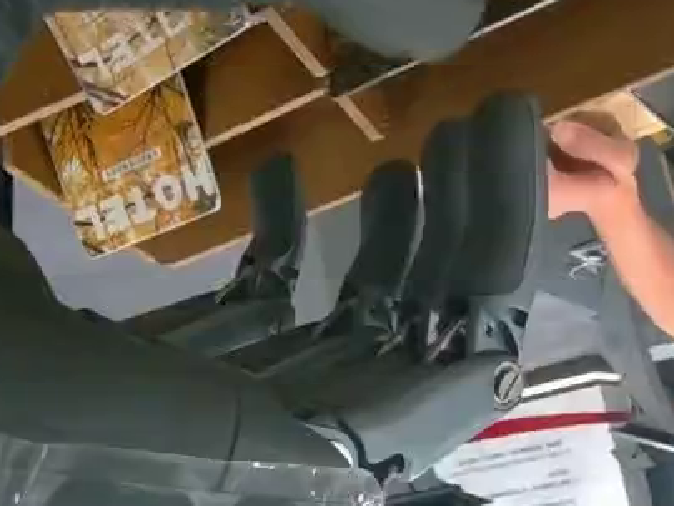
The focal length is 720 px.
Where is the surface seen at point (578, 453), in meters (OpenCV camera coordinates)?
(1.992, 1.667, 5.748)

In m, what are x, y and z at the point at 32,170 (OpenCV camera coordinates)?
(-0.091, -0.025, 0.237)

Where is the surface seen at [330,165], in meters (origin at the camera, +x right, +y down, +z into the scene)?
(-0.001, -0.027, 0.229)

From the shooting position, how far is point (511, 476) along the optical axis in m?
5.957

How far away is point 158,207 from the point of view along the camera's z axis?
0.744ft

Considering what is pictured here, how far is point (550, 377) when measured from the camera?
5847 millimetres

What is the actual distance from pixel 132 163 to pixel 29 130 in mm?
36

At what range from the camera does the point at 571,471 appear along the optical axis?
5.749 meters

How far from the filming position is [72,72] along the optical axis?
0.685 feet

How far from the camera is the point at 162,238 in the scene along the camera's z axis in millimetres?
255

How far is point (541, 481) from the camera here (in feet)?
19.171

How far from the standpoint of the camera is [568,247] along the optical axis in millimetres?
3359

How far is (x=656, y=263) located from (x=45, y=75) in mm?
539

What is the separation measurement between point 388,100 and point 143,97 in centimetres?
7.2

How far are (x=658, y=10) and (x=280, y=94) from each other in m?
0.104

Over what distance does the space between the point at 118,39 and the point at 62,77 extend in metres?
0.026

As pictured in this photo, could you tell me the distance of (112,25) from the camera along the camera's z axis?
0.632ft
